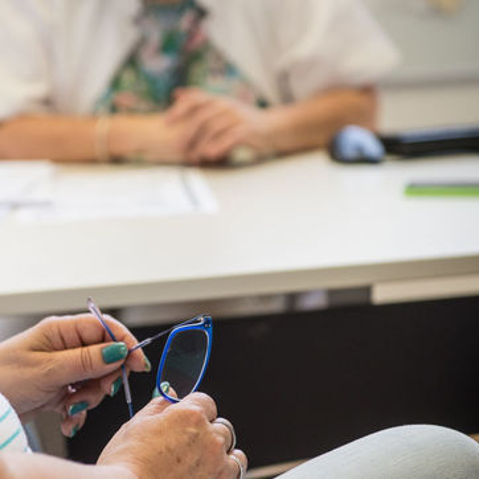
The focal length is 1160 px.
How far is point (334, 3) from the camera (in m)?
1.704
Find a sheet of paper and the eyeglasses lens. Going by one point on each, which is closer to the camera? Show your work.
Sheet of paper: pixel (125, 195), depth ≈ 138.9 cm
Eyeglasses lens: pixel (184, 360), depth ≈ 93.2 cm
Depths: 93.2 < 138.9
Closer to the camera: eyeglasses lens
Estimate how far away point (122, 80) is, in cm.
173.9
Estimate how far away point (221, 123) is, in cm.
153.7
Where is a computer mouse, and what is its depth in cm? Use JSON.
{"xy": [356, 146], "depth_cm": 152.0}
